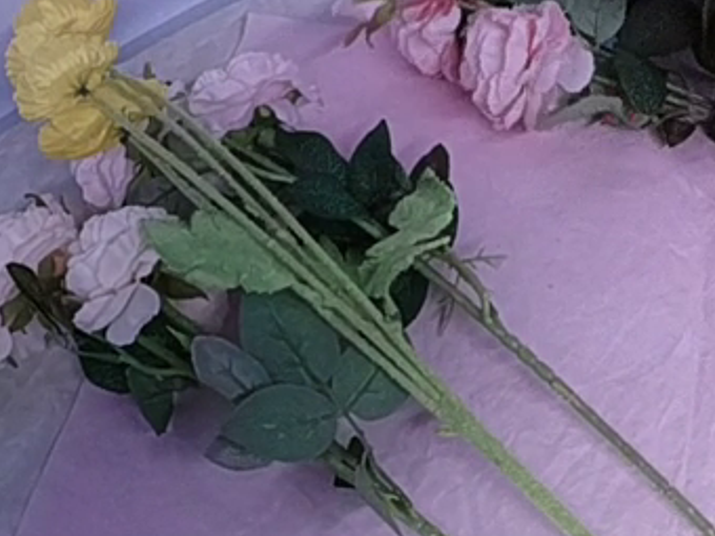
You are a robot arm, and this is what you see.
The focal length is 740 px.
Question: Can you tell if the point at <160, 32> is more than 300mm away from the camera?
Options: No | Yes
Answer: Yes

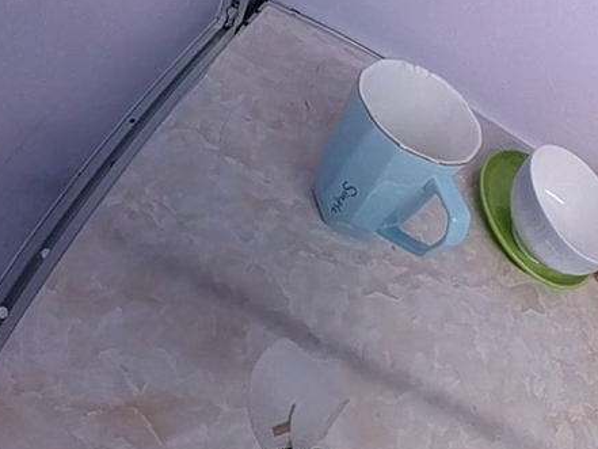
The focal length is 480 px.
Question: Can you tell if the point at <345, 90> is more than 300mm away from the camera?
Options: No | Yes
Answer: Yes

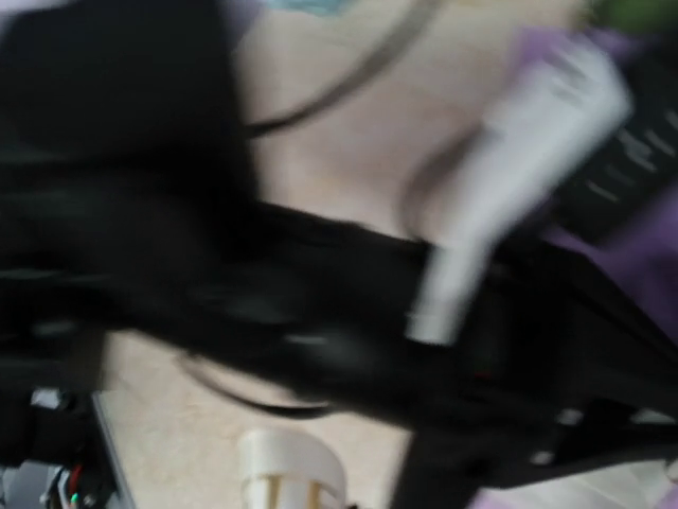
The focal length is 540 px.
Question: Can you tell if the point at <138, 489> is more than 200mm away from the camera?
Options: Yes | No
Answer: Yes

